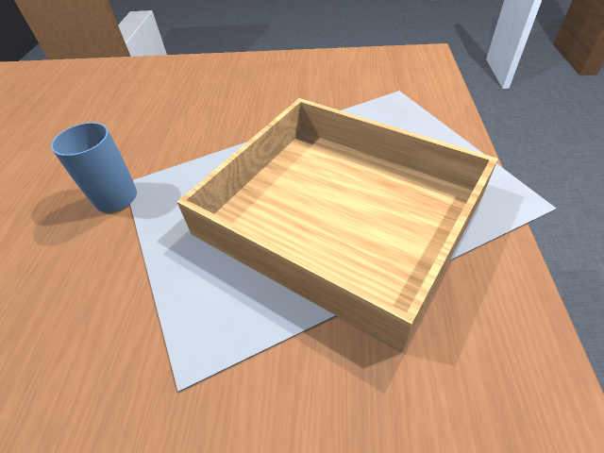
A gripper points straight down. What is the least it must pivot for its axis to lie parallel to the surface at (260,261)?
0°
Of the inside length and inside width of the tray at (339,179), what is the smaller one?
18 cm
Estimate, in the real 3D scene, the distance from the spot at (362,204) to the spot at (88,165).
26 cm
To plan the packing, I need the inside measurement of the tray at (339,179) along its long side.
21 cm
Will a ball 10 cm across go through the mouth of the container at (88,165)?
no
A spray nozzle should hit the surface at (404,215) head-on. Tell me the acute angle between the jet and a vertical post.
0°
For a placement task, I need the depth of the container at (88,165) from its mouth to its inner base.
7 cm
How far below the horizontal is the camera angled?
49°
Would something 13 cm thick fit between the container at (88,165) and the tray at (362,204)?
no
